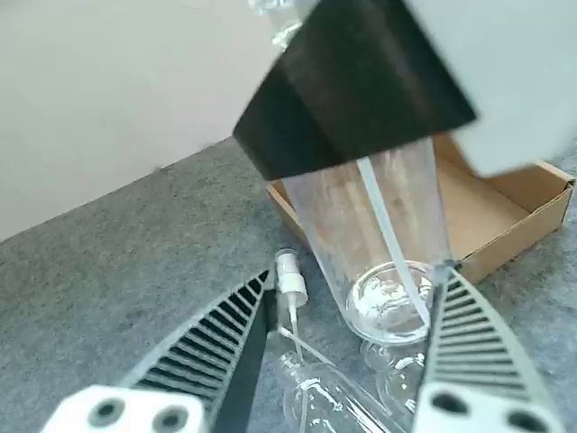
* **the point at column 204, row 81 camera depth (millimetres):** 445
* **camera range to the point at column 555, row 340 (millimetres):** 229
* **camera proximity the point at column 466, row 370 vs the point at column 216, row 218:** point at column 466, row 370
* **distance to the point at column 63, row 222 minus distance to the point at column 540, row 323 (millimetres):** 224
* **dist the point at column 63, row 222 to the point at column 216, row 218 (millimetres):** 200
